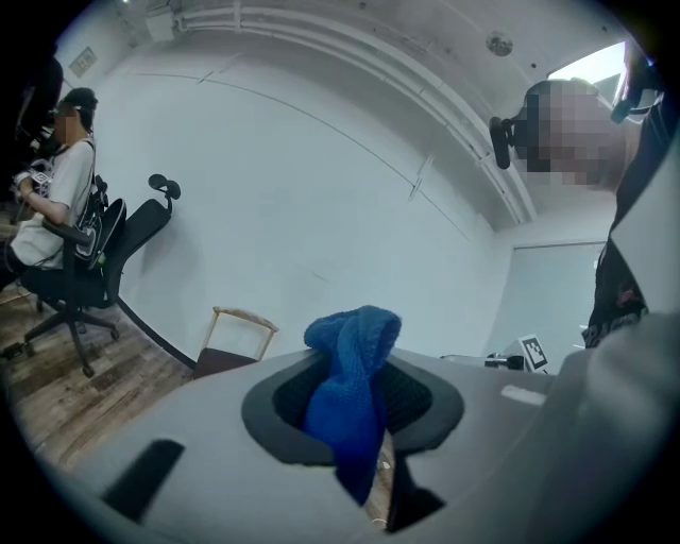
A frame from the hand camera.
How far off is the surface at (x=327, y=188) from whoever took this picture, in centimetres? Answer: about 109.0 centimeters
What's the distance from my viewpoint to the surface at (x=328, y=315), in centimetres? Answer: about 108.5 centimeters
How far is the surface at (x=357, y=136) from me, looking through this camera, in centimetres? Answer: about 115.2 centimeters
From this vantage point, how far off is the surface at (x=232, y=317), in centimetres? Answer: about 91.1 centimeters
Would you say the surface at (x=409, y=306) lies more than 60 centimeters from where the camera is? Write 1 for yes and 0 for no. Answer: 1
